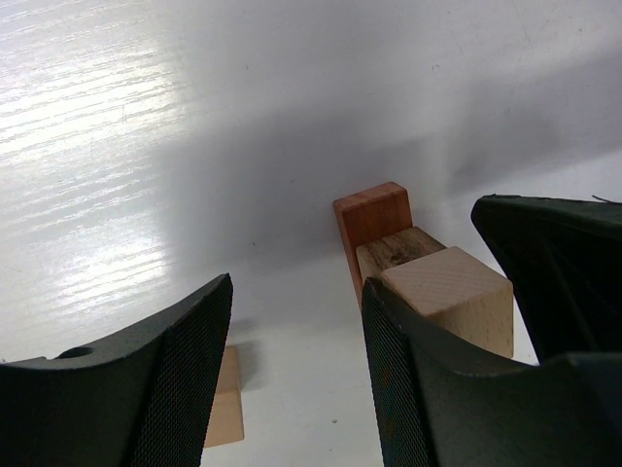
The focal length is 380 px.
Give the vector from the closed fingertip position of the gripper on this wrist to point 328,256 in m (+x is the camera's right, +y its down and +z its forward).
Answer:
(0.015, -0.008, 0.029)

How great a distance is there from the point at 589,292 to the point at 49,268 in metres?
0.189

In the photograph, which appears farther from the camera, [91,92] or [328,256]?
[328,256]

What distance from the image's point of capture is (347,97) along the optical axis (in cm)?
15.3

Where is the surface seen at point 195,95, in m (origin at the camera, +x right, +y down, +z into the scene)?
(-0.042, -0.052, 0.140)

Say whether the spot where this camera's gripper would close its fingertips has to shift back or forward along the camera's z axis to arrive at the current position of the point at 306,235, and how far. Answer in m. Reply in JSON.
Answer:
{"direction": "forward", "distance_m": 0.022}

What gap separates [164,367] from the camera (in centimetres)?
8.4

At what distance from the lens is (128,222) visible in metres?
0.152

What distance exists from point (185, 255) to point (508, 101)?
15.8cm

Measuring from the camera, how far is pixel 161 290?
0.543ft

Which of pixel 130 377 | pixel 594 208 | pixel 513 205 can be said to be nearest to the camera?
pixel 130 377

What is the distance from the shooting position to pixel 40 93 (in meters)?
0.129

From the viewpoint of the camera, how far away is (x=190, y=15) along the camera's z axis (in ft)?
0.429

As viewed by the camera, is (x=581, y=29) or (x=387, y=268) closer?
(x=387, y=268)

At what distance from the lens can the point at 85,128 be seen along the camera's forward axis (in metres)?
0.136

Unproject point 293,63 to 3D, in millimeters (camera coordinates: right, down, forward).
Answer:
(-6, -65, 144)

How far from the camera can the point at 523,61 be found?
164mm

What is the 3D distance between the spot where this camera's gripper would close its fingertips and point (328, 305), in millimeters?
45

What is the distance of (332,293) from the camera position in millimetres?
186

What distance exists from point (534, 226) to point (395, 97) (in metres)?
0.076

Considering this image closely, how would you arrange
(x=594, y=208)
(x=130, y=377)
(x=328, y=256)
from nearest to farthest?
(x=130, y=377) < (x=594, y=208) < (x=328, y=256)

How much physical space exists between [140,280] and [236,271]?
41 millimetres

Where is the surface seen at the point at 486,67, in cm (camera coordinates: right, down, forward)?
(7.6, -7.2, 16.1)

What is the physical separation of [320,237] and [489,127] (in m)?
0.092

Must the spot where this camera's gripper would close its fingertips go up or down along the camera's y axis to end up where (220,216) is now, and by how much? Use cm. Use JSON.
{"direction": "up", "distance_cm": 2.6}

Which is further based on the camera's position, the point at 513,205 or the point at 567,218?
the point at 513,205

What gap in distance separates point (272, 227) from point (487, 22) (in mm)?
123
